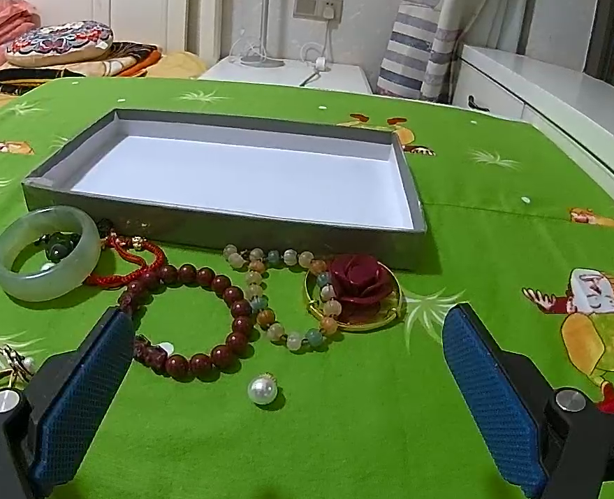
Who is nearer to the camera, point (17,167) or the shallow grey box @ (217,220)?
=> The shallow grey box @ (217,220)
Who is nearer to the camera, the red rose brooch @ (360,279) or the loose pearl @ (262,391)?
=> The loose pearl
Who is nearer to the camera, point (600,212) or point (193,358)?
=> Point (193,358)
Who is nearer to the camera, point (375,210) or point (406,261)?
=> Point (406,261)
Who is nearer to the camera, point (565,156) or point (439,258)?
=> Point (439,258)
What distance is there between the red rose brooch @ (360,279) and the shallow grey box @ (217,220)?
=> About 9.7 centimetres
